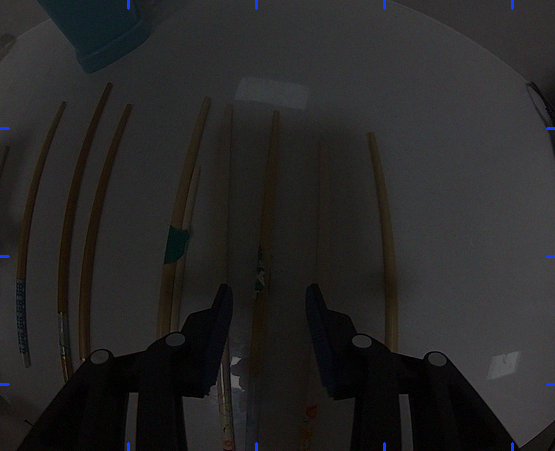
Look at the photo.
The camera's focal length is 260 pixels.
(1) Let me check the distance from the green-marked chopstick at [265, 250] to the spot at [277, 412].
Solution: ~101 millimetres
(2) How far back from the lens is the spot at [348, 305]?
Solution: ~141 millimetres
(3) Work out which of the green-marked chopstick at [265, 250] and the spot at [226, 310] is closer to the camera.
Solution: The spot at [226, 310]
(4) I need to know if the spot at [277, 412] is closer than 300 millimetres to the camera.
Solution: Yes
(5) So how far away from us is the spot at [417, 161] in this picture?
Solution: ~162 millimetres
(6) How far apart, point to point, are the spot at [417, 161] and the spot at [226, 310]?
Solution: ~159 millimetres
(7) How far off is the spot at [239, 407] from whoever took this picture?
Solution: ~125 millimetres
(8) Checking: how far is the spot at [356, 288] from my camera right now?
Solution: ~143 millimetres
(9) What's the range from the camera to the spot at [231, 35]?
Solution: ~178 millimetres
